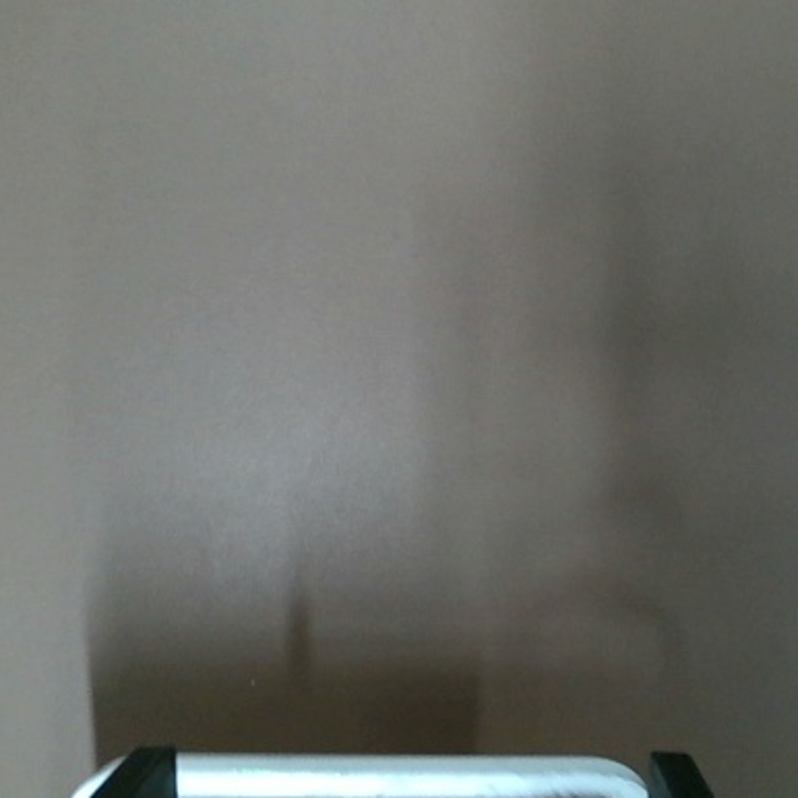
I'm trying to aim at the white bar handle at column 397, row 780 — tell me the sideways and up/down shift. Answer in millimeters. Return JSON. Count left and down as positive. -> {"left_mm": 9, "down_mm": 32}
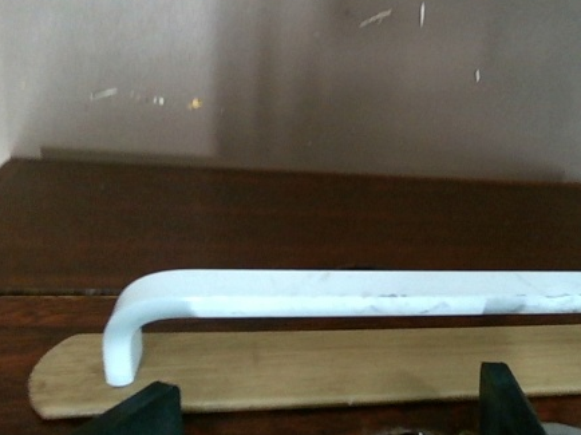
I'm trying to aim at the white bar handle at column 371, row 295 — tell me the sideways and up/down shift. Answer in millimeters. Return JSON. Positive means left and down. -> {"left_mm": -14, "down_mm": -31}
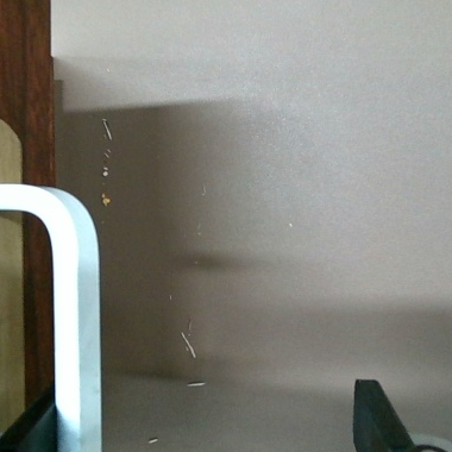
I'm trying to aim at the white U-shaped bar handle at column 67, row 318 — tell me the sideways and up/down shift. Answer in millimeters. Return JSON. Positive means left and down. -> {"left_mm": 39, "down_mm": -37}
